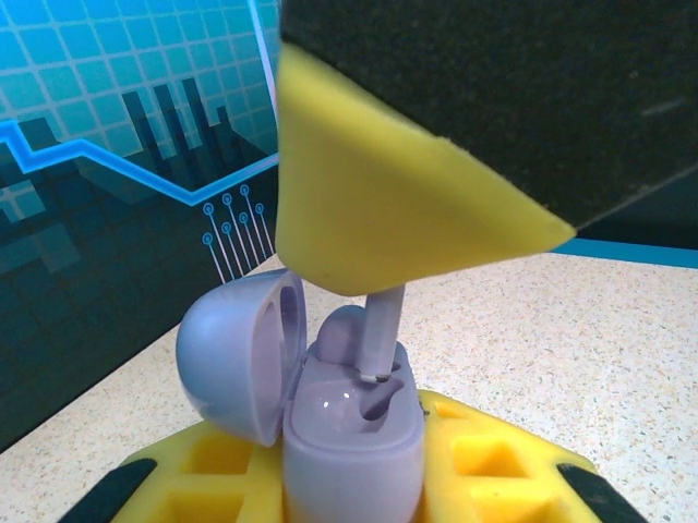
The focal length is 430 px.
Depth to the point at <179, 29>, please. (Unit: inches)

about 21.1 inches

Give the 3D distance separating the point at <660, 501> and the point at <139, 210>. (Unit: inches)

about 22.6 inches

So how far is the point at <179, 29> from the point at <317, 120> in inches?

about 23.9 inches

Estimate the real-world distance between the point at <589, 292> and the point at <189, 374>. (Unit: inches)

about 21.0 inches

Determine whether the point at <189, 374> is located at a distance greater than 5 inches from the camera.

no

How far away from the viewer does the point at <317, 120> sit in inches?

about 1.6 inches

